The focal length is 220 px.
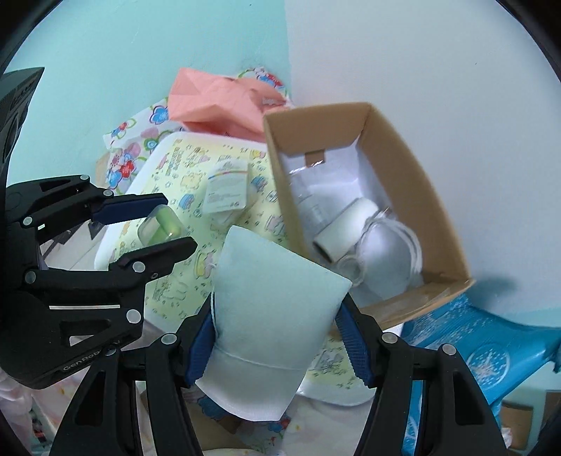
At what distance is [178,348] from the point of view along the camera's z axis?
6.8cm

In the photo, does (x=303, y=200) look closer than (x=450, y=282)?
No

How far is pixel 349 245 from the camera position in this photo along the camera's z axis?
0.291m

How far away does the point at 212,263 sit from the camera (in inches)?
12.20

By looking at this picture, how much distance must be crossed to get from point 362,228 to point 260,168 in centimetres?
20.1

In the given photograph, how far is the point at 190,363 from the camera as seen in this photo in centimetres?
6.4

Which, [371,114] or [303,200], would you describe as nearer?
[371,114]

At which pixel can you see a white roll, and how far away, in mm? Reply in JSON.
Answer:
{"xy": [345, 230], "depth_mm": 290}

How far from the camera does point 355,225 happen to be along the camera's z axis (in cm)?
28.9

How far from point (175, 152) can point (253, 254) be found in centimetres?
37.7

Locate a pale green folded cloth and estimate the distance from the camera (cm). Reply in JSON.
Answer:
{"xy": [270, 316], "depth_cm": 9.8}

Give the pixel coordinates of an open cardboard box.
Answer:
(281, 175)

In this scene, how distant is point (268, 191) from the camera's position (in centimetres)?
35.6

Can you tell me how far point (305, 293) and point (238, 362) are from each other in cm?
5.0

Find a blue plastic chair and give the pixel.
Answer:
[491,351]

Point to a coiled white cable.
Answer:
[396,242]

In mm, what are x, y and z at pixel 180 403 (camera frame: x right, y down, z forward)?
(-29, 49, 44)

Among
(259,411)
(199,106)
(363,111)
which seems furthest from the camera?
(199,106)

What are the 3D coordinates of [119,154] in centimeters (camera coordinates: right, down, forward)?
(-38.7, -19.5, 38.3)

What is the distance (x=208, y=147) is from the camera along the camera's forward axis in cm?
38.0

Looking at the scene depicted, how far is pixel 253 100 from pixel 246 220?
0.716 feet

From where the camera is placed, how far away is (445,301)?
0.127 m
